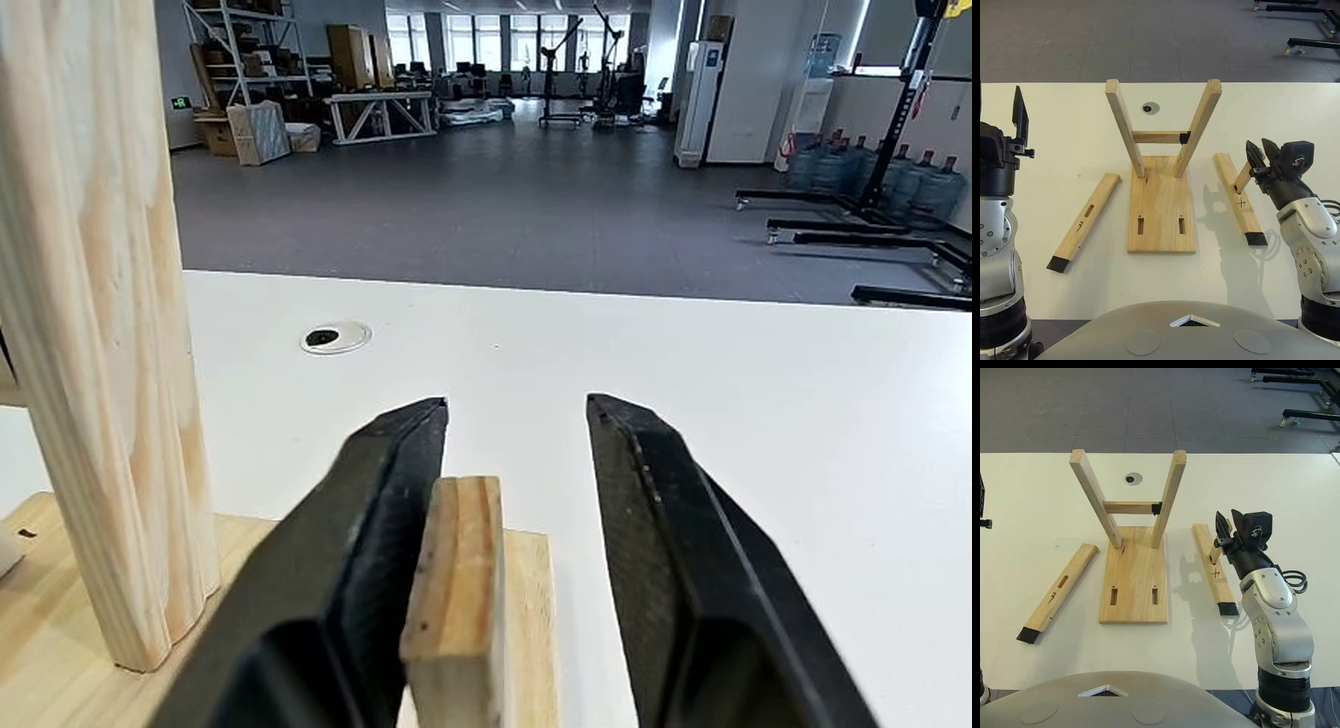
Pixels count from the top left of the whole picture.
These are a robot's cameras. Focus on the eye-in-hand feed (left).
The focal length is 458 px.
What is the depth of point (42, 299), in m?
0.094
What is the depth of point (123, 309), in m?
0.109
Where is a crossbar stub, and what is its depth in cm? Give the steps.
Location: (452, 578)
Endpoints: (411, 602), (504, 602)
Span in the image = 504 - 411 = 93 px
Real span ~ 1.3 cm
Distance from the camera = focal length * real span / span in the image = 458 * 1.3 / 93 = 6.4 cm
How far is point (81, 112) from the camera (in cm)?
8.9
